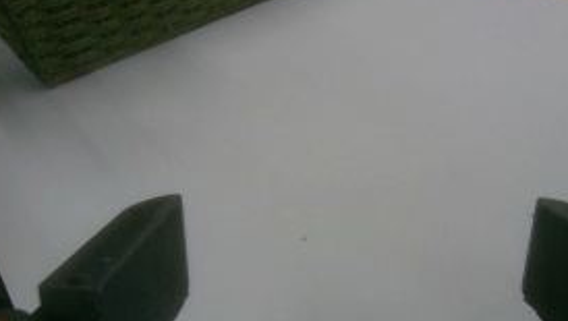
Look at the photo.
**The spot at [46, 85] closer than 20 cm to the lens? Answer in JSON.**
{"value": false}

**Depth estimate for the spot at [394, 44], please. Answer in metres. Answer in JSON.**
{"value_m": 0.384}

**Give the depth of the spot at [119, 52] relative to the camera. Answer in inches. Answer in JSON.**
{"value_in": 15.9}

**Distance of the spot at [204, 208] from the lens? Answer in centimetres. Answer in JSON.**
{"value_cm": 26.1}

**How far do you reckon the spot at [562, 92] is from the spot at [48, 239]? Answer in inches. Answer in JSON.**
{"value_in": 13.5}

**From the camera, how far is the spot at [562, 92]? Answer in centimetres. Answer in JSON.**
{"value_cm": 30.8}

